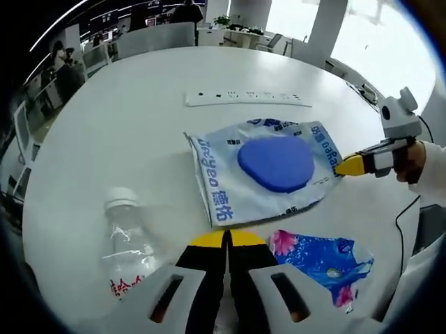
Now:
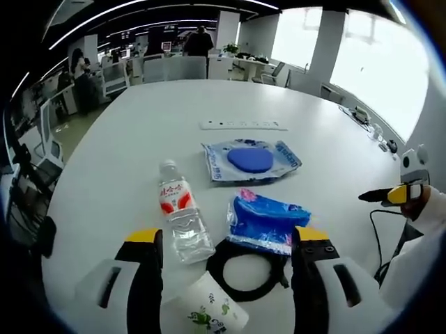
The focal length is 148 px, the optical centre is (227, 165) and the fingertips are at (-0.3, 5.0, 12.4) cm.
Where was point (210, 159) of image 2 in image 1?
[206, 172]
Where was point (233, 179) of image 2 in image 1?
[256, 215]
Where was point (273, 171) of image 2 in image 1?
[316, 183]
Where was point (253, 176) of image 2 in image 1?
[290, 203]
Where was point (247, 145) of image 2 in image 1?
[268, 130]
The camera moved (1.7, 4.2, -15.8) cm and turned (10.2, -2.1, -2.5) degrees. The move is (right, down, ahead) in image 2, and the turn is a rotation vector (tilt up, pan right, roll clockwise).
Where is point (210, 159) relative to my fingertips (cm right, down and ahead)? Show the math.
Match in image 1: (206, 172)
Lens distortion: small
Without the rotation = (206, 172) rotated by (-10.2, 2.1, 2.5) degrees = (210, 198)
Disparity in y = 198 − 159 = 39 px
Pixels from centre = 198 − 165 = 33 px
Depth = (focal length × move down − pixels from centre × move ahead) / disparity = (148 × 4.2 − 33 × (-15.8)) / 39 = (621.6 − (-521.4)) / 39 = 1143 / 39 = 29.3 cm
Right of the camera = (x − centre x) × depth / focal length = (210 − 227) × 29.3 / 148 = -3.4 cm
Down from the camera = (y − centre y) × depth / focal length = (159 − 165) × 29.3 / 148 = -1.2 cm
Offset = (right, down, depth) − fingertips = (-3.4, -1.2, 29.3) − (-0.3, 5.0, 12.4) = (-3.1, -6.2, 16.9) cm
Between the fingers? no
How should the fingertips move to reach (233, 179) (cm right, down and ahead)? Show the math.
Match in image 1: (256, 215)
Lens distortion: small
Without the rotation = (256, 215) rotated by (-10.2, 2.1, 2.5) degrees = (261, 249)
Disparity in y = 249 − 179 = 70 px
Pixels from centre = 249 − 165 = 84 px
Depth = (focal length × move down − pixels from centre × move ahead) / disparity = (148 × 4.2 − 84 × (-15.8)) / 70 = (621.6 − (-1327.2)) / 70 = 1948.8 / 70 = 27.8 cm
Right of the camera = (x − centre x) × depth / focal length = (233 − 227) × 27.8 / 148 = 1.1 cm
Down from the camera = (y − centre y) × depth / focal length = (179 − 165) × 27.8 / 148 = 2.6 cm
Offset = (right, down, depth) − fingertips = (1.1, 2.6, 27.8) − (-0.3, 5.0, 12.4) = (1.4, -2.4, 15.4) cm
Between the fingers? no
